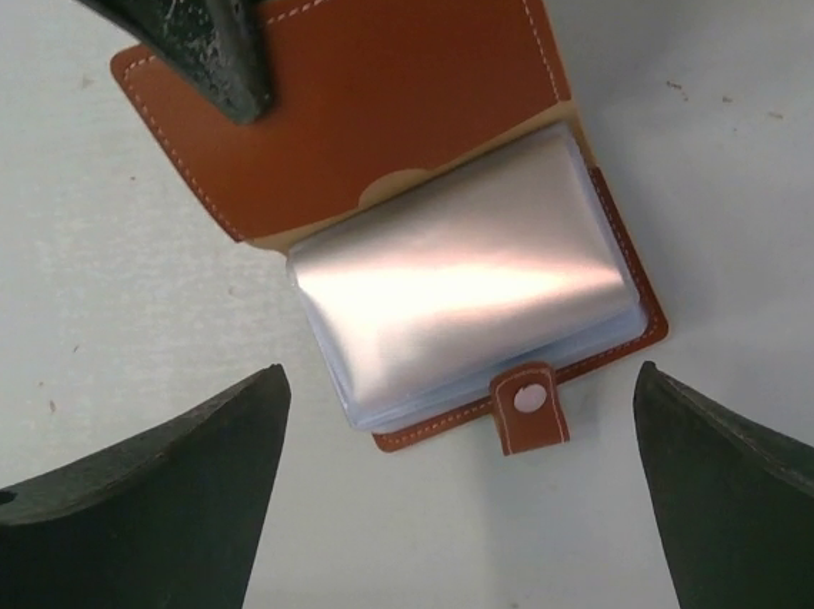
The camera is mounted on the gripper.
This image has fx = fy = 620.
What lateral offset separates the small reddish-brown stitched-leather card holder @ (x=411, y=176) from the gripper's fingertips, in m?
left 0.012 meters
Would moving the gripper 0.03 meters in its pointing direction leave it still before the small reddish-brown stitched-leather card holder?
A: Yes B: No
A: Yes
